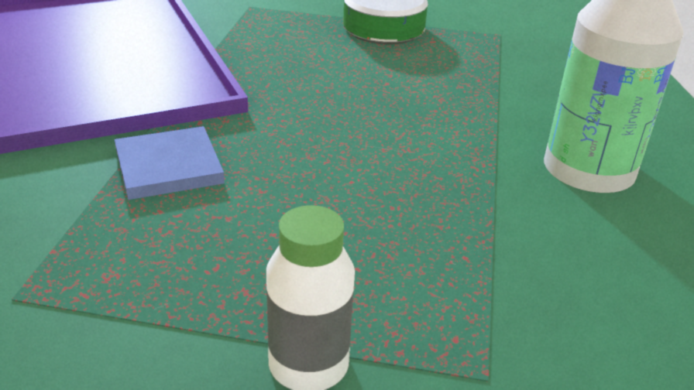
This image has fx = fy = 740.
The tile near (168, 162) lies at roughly 525mm from the camera.
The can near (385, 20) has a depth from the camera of 715mm.
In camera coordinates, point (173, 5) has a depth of 780mm.
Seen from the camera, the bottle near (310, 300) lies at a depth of 339mm.
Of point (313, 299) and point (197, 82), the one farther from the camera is point (197, 82).
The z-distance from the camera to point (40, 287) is 429mm.
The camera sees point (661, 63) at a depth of 482mm.
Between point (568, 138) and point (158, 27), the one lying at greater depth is point (158, 27).
